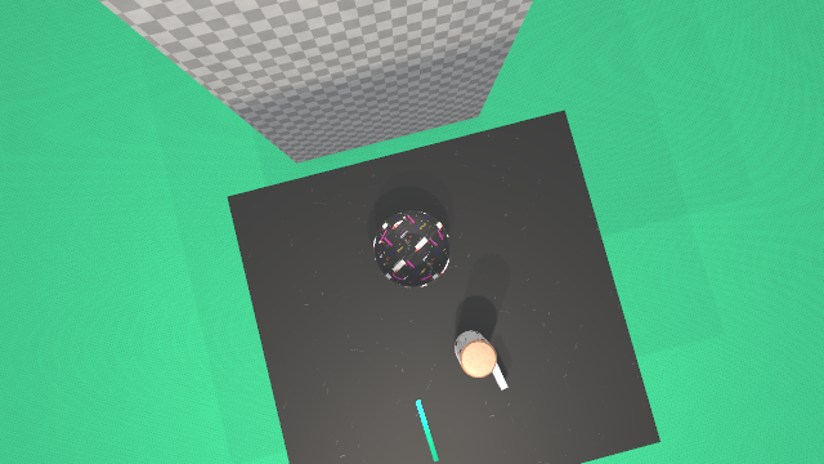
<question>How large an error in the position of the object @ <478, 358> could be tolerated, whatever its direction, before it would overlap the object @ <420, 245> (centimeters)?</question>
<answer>13.4</answer>
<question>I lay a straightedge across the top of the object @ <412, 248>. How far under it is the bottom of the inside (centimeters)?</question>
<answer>4.8</answer>
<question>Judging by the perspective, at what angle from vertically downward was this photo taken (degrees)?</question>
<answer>4</answer>
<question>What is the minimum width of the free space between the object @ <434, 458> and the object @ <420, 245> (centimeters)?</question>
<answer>25.3</answer>
